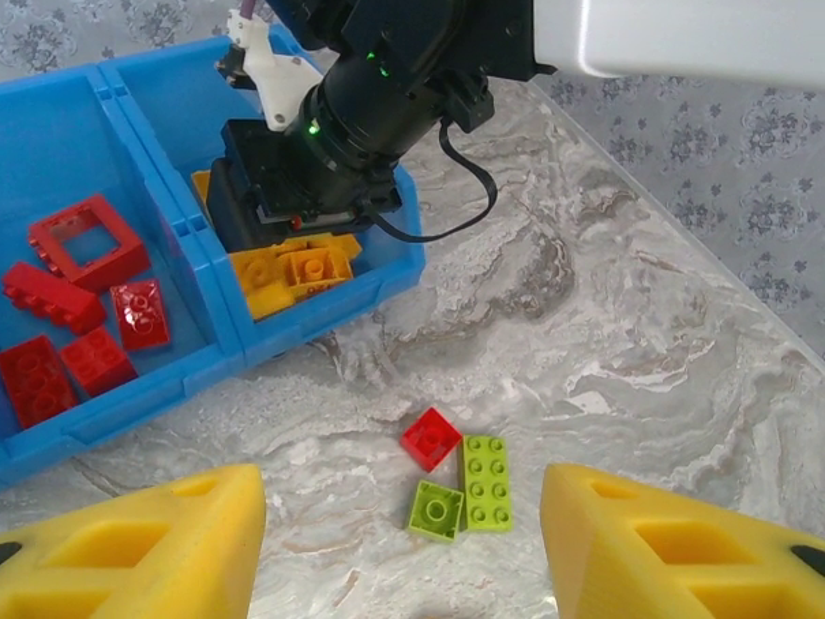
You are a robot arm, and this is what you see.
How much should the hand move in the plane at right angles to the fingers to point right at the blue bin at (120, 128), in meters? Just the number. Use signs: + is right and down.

[-0.192, -0.017]

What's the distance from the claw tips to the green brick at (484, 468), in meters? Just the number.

0.303

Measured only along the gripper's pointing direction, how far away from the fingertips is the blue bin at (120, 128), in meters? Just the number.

0.303

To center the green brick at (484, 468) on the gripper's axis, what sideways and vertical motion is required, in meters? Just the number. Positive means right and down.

[0.059, 0.202]

